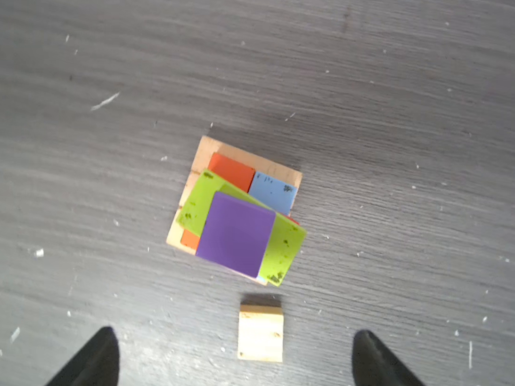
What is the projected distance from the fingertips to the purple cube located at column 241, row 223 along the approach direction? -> about 2.2 inches
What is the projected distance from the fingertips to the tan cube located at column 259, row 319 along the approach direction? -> about 3.3 inches
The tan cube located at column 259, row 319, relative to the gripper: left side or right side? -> right
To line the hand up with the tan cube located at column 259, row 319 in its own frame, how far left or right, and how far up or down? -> right 0.7 inches, down 3.8 inches
